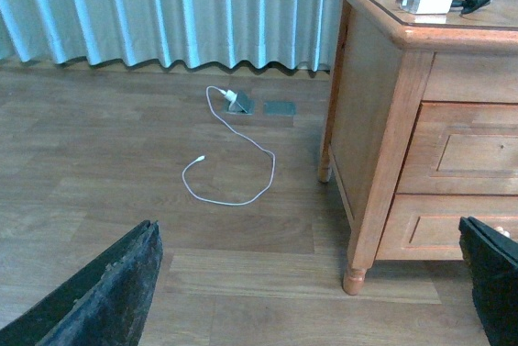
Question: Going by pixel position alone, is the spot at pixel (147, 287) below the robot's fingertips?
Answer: yes

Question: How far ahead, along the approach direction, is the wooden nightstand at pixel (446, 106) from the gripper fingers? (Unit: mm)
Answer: about 366 mm

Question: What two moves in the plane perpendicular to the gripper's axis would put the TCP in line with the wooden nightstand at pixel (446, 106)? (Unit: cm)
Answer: right: 22.0 cm, down: 10.3 cm

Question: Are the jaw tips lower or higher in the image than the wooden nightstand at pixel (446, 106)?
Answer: lower

